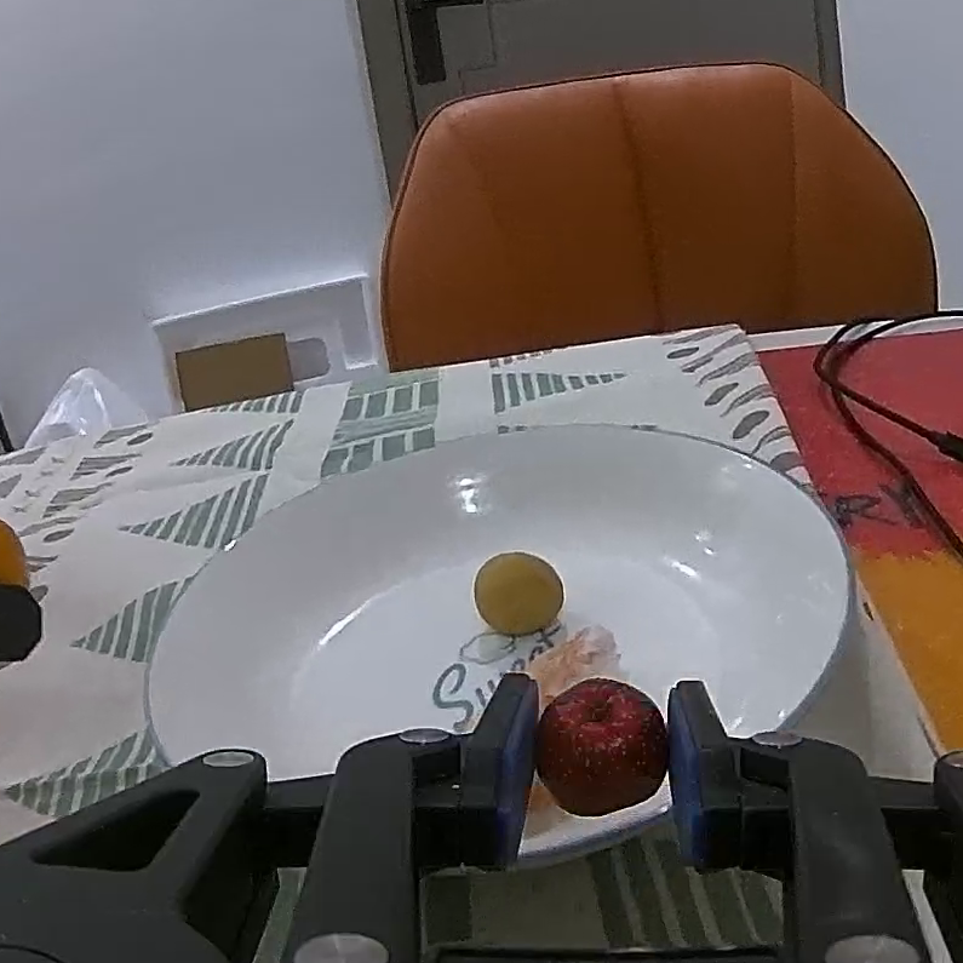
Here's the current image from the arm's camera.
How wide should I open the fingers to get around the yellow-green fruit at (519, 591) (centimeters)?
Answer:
2.8
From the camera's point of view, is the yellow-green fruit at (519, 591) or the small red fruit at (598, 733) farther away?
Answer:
yellow-green fruit
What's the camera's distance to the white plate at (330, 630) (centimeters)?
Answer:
29.7
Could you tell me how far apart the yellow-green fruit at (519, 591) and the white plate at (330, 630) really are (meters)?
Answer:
0.070
